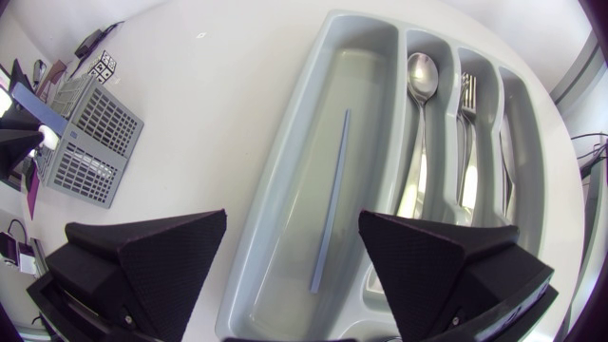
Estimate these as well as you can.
[request] At which pixel can you see a thin blue stick, and how far away, in m?
[reply] column 332, row 201, 0.186 metres
[request] Work out how far point column 366, row 31 is from the camera's viewpoint. Report lengths in m.
[reply] 0.214 metres.
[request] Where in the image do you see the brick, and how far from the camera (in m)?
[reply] I don't see any brick in this image.
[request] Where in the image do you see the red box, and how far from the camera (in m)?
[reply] I'd need a view that shows the red box, and this one doesn't.
